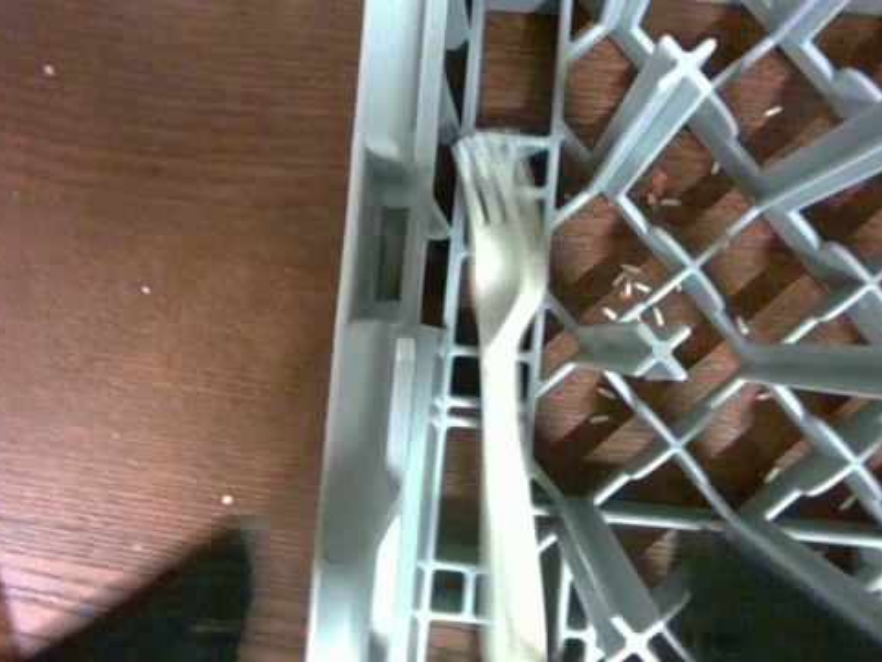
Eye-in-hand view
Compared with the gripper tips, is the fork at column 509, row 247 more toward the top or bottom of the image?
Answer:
top
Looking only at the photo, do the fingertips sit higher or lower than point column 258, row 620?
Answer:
higher
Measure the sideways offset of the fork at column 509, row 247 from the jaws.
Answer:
right: 11 mm
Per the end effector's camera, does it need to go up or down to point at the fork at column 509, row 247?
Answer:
up
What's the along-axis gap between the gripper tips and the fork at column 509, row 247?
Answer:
around 104 mm
